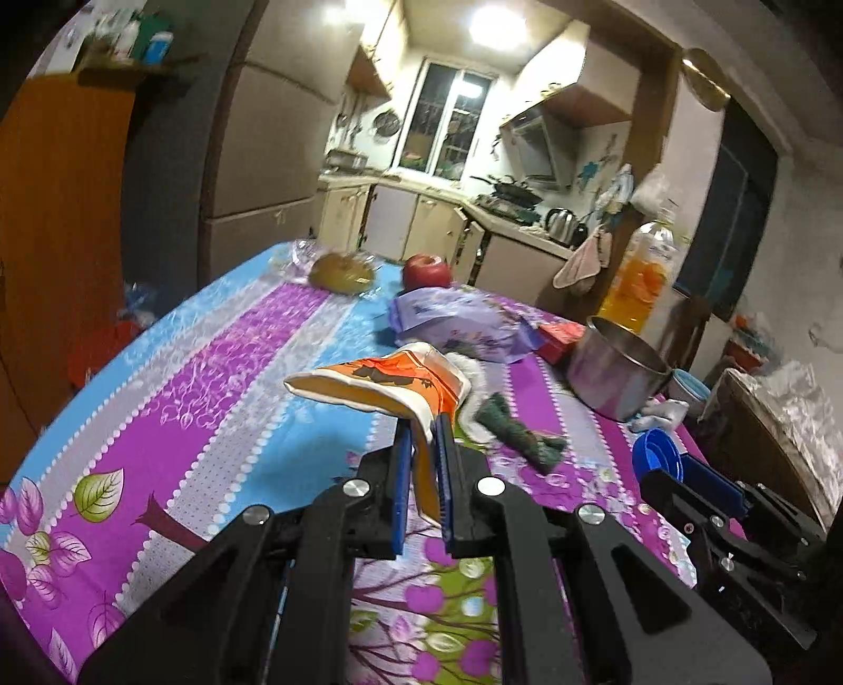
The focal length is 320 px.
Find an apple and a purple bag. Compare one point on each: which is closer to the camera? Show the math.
Apple: at (422, 270), depth ~ 47.2 cm
Purple bag: at (454, 320), depth ~ 36.3 cm
Comparison: 36.3 < 47.2
Closer to the camera: purple bag
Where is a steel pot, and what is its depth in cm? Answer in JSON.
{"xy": [616, 372], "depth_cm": 34.8}
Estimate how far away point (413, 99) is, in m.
2.608
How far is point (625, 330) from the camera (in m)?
0.437
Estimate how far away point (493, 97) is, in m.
2.575
